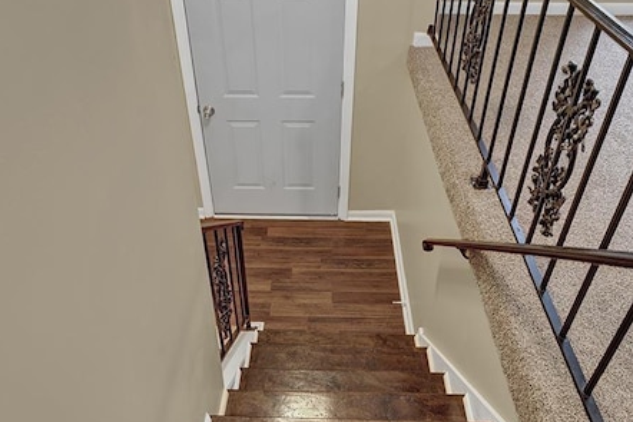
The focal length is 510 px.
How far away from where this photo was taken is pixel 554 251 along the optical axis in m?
1.29

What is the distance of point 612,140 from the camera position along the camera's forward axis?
7.44 ft

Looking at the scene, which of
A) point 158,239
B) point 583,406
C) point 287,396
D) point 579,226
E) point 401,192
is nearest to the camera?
point 583,406

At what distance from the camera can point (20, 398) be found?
0.81 metres

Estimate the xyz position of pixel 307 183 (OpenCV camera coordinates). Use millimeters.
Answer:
(-71, -209, 3927)

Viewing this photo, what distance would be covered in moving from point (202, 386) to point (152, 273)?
0.83m

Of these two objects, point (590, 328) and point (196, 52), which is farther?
point (196, 52)

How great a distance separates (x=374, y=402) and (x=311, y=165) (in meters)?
1.93

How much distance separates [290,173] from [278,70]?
818 mm

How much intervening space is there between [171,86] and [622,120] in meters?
2.06

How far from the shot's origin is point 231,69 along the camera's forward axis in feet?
11.1

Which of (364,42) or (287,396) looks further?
(364,42)

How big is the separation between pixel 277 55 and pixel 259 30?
0.19 metres

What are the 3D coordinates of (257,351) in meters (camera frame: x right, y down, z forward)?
(-0.34, 0.80, 2.97)

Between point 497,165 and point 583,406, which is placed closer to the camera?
point 583,406

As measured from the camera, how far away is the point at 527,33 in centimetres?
329

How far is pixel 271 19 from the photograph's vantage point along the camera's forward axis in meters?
3.17

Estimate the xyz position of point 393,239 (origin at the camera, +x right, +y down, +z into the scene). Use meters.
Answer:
(0.59, 0.22, 3.96)

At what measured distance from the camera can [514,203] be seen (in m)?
1.73

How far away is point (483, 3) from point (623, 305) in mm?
1308

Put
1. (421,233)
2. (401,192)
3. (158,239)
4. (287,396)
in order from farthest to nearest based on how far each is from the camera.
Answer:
(401,192) > (421,233) > (287,396) > (158,239)

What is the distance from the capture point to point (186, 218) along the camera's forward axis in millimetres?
1789

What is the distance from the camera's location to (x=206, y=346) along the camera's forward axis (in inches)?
84.7
